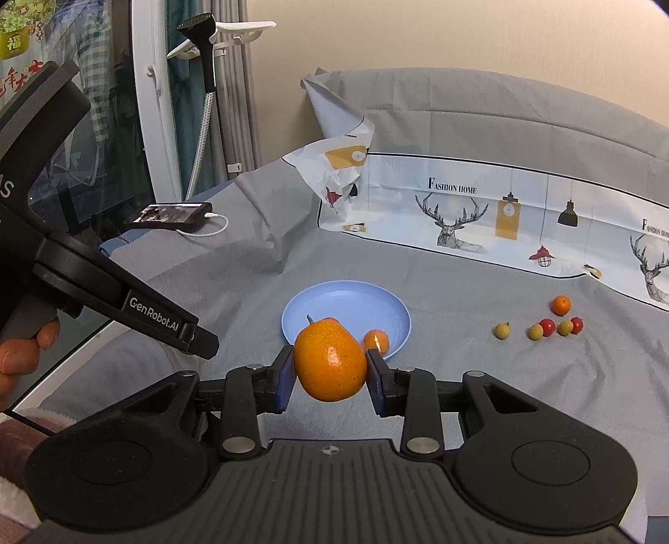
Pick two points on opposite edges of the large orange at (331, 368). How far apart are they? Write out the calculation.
True size ≈ 3.5 cm
Opposite edges: (319, 320), (339, 400)
Apparent size = sqrt((339 - 319)^2 + (400 - 320)^2) = 82 px
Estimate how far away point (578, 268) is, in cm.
56.7
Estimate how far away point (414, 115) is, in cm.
70.5
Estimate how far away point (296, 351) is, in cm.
12.8
